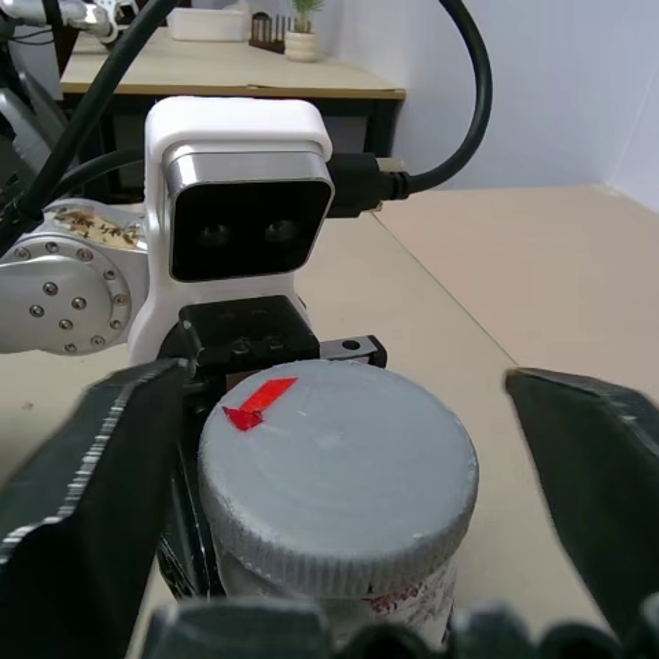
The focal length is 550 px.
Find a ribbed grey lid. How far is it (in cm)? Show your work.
Pixel: (337, 466)
Endpoints: (201, 479), (477, 479)
Size in pixels = 477 - 201 = 276 px
Real size: about 4.4 cm
Depth = focal length * real size / size in pixels = 550 * 4.4 / 276 = 8.8 cm
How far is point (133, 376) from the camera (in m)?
0.081
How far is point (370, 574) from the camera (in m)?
0.075
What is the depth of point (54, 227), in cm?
20.6
